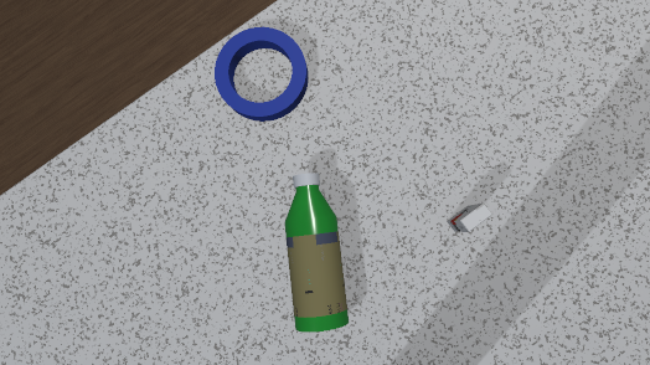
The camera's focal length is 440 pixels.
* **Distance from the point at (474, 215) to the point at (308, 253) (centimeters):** 18
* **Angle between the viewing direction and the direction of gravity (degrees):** 7
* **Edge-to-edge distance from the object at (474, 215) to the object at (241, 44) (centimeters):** 23
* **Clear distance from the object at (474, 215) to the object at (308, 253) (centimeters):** 13
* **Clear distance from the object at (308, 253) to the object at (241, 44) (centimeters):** 8
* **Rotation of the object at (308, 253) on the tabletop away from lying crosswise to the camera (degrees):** 83
